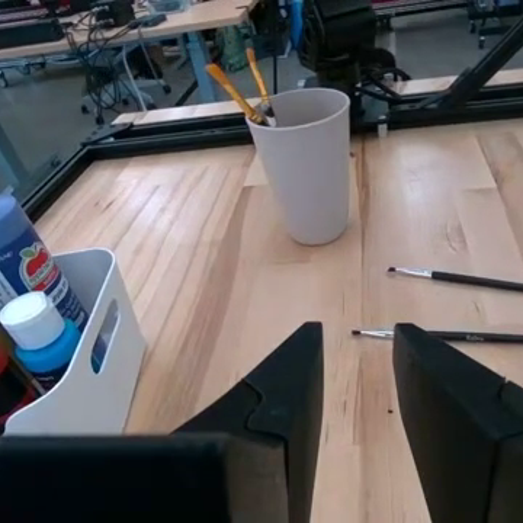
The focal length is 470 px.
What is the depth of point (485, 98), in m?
0.611
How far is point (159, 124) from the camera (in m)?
0.706
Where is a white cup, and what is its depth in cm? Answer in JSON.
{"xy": [307, 160], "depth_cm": 36.5}
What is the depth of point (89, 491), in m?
0.036
